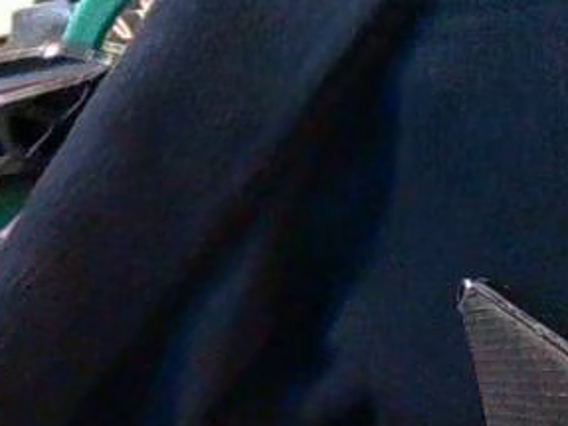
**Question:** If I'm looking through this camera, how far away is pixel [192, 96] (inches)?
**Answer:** Pixel [192, 96] sits about 4.8 in away.

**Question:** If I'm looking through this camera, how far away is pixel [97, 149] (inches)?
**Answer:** Pixel [97, 149] sits about 4.8 in away.

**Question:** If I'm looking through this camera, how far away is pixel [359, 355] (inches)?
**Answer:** Pixel [359, 355] sits about 5.6 in away.

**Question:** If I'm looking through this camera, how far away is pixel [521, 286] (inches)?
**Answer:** Pixel [521, 286] sits about 4.9 in away.

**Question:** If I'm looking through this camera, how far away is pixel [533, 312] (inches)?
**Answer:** Pixel [533, 312] sits about 4.0 in away.

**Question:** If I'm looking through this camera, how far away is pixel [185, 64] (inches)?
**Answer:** Pixel [185, 64] sits about 4.7 in away.

